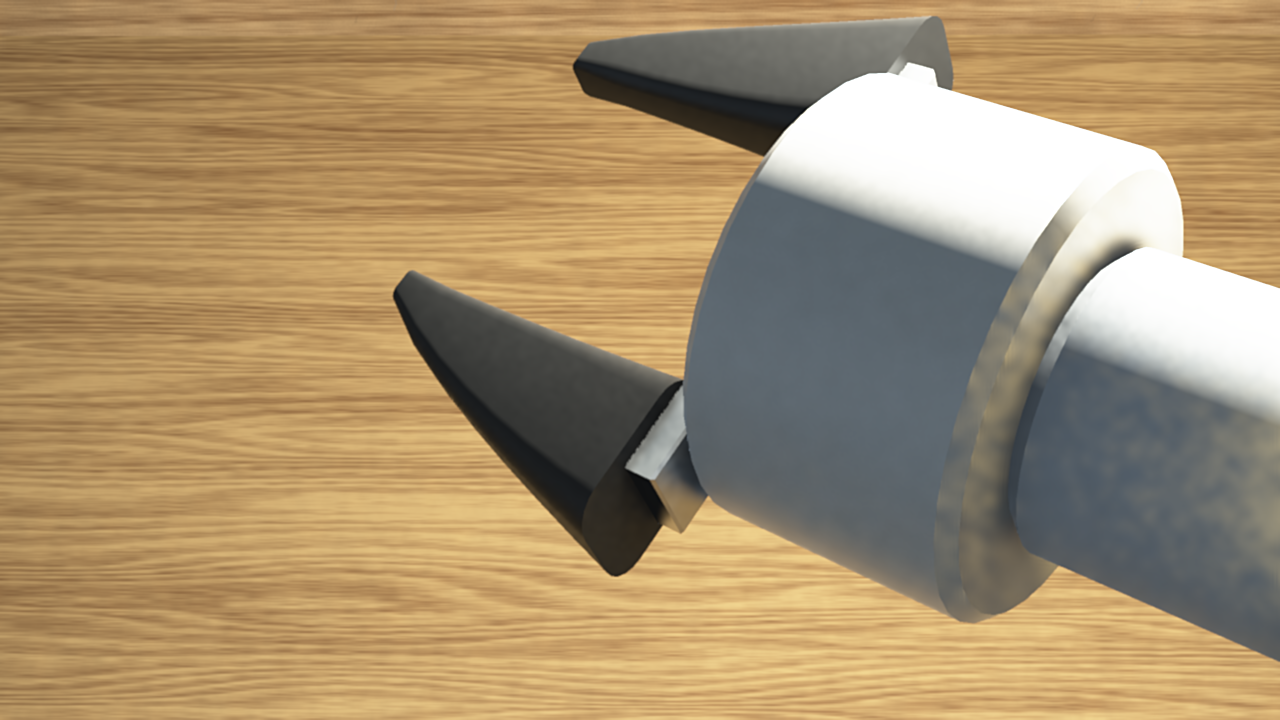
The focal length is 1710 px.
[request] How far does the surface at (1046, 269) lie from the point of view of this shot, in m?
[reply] 0.238
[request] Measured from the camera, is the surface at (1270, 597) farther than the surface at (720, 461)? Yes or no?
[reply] No
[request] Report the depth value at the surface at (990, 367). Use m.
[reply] 0.236
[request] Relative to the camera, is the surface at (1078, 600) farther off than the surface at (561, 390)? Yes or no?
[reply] Yes
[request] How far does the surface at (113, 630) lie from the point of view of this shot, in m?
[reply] 0.693
